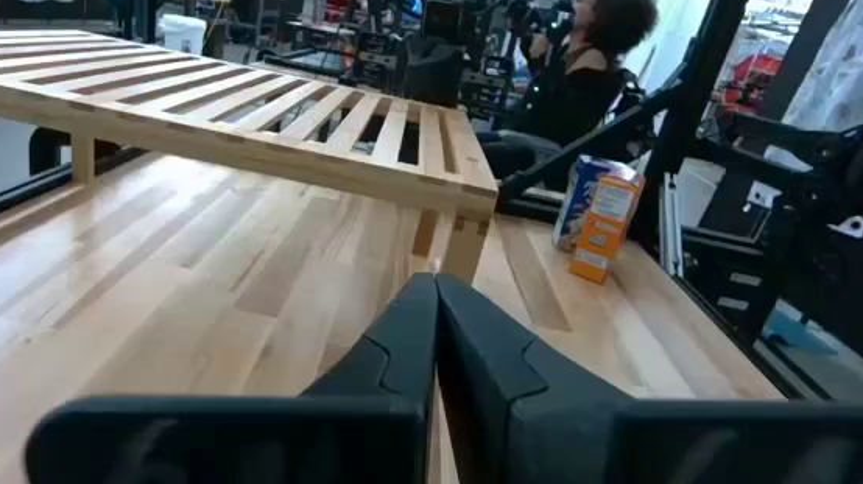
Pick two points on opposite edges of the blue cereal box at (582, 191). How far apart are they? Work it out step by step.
Actual span ≈ 12.1 cm
Edges: (553, 237), (603, 160)
Span in pixels = √((603 − 553)² + (237 − 160)²) = 92 px
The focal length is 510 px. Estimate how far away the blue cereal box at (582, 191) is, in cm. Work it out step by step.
Distance = focal length × actual span ÷ span in pixels = 510 × 12.1 ÷ 92 = 67.1 cm
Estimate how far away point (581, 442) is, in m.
0.04
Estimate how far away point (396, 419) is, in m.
0.04
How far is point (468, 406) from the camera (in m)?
0.08
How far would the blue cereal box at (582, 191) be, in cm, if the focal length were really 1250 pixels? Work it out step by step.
Distance = focal length × actual span ÷ span in pixels = 1250 × 12.1 ÷ 92 = 164.4 cm
